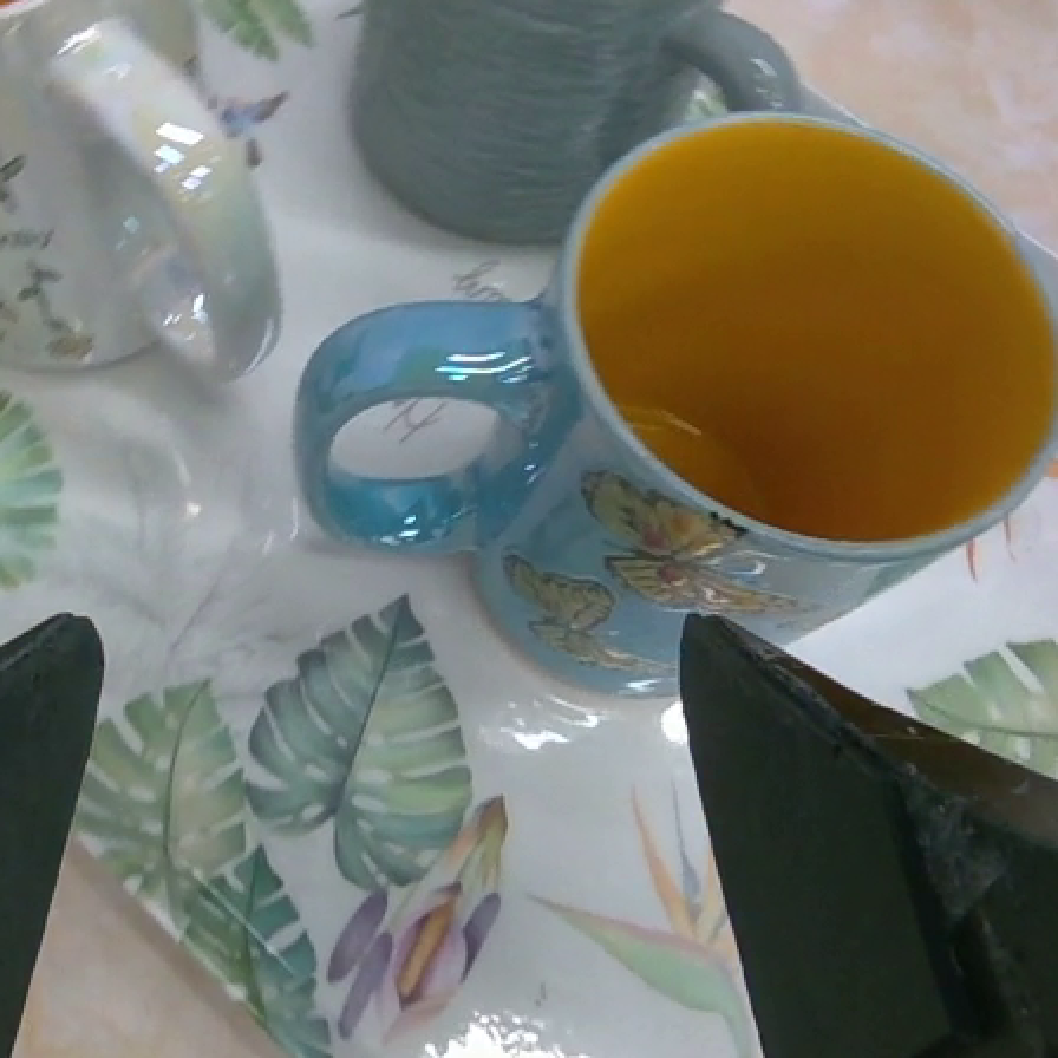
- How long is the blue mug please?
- 12.6 cm
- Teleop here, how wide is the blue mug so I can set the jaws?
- 8.1 cm
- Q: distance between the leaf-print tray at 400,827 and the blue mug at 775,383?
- 13.7 cm
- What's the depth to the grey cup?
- 24.5 cm
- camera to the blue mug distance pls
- 23.8 cm
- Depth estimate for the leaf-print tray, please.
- 24.4 cm
